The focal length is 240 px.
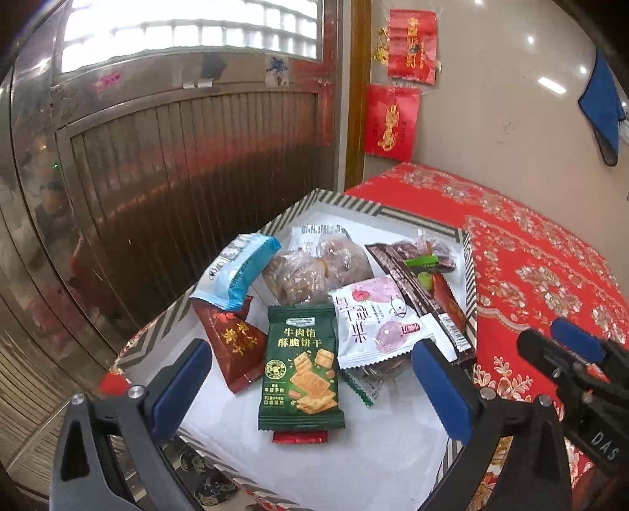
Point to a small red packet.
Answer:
(300, 436)

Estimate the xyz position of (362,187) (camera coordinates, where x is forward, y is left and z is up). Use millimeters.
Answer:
(444, -101, 162)

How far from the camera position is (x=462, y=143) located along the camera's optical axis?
0.547 m

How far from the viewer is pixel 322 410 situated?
127 millimetres

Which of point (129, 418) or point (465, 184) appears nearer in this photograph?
point (129, 418)

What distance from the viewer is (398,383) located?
0.156 meters

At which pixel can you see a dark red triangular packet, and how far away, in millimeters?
[232, 346], 154 millimeters

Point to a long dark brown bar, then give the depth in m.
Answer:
(416,291), 0.172 m

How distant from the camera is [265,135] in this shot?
0.475 metres

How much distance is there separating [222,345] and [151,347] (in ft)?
0.210

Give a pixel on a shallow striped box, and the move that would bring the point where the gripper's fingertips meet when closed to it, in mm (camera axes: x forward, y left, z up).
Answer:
(469, 275), offset (80, -165, 30)

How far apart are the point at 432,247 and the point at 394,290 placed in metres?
0.097

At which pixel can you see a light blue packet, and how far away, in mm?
(238, 271), 166 mm

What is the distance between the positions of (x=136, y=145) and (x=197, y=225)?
0.205 metres

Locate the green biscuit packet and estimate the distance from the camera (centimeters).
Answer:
(302, 367), 14.7 centimeters

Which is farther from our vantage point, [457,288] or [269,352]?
[457,288]

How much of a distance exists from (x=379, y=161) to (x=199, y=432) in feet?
2.787

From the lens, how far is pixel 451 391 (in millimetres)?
68

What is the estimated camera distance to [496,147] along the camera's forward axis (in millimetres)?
484

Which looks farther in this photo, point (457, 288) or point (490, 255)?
point (490, 255)

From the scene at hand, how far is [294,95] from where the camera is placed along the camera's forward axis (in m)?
0.474

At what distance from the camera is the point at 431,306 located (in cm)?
15.8

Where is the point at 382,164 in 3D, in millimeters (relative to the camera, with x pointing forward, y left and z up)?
(746, -246, 366)
